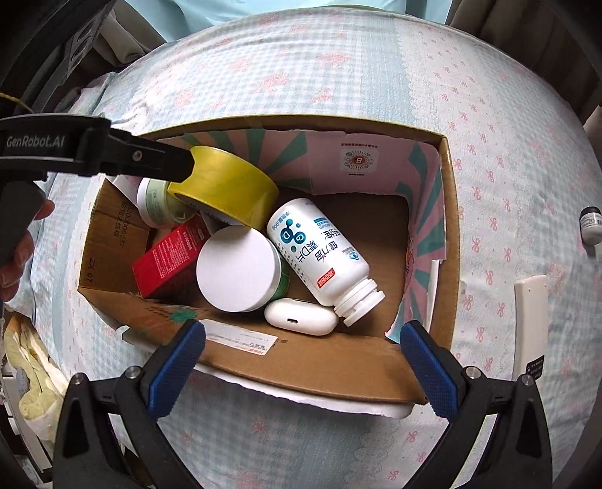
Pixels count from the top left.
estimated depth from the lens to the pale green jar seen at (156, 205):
7 inches
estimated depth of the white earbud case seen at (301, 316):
7 inches
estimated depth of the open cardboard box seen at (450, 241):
4 inches
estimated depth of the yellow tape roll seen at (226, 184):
6 inches
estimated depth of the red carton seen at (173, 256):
8 inches
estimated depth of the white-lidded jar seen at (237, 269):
7 inches
